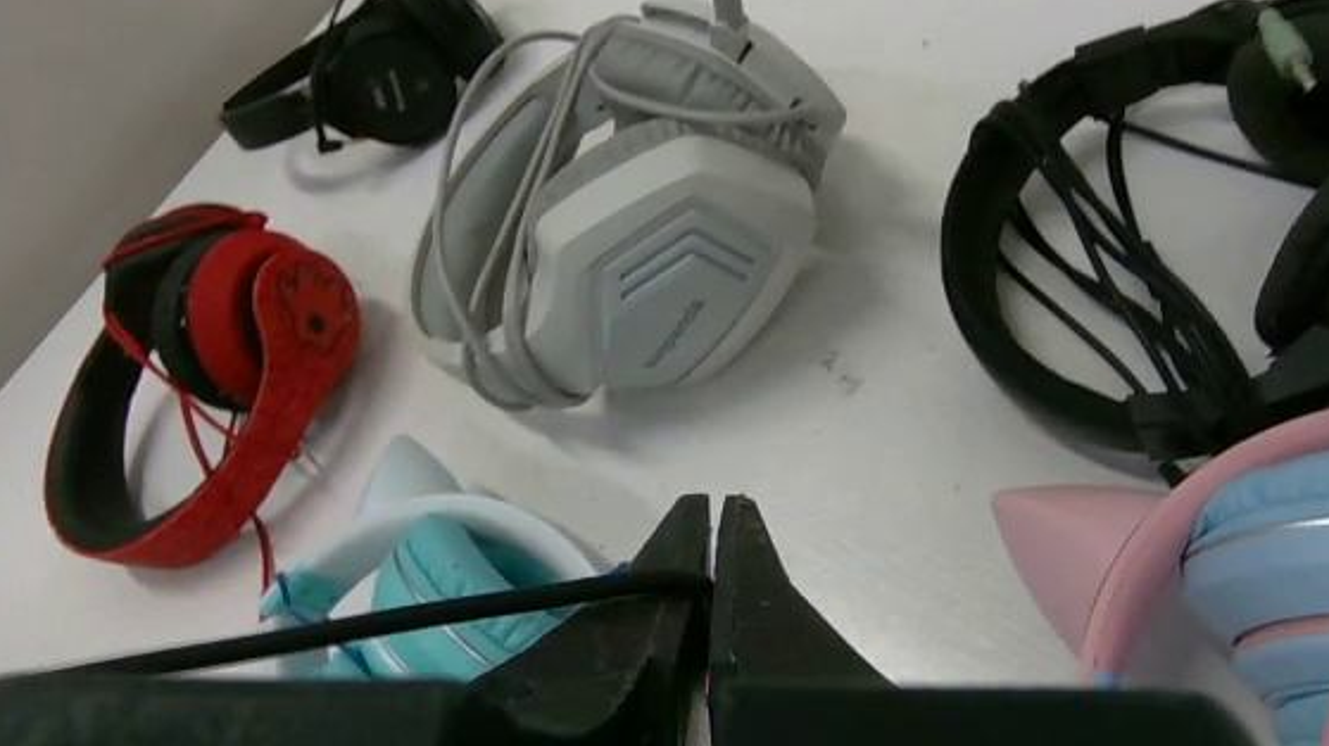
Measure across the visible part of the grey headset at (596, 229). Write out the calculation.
Actual span ≈ 17.2 cm
Edge pixels: (480, 395), (746, 19)
Apparent span = sqrt((746 - 480)^2 + (395 - 19)^2) = 461 px
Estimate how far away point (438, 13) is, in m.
0.51
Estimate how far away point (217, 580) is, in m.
0.44
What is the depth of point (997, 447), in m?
0.32
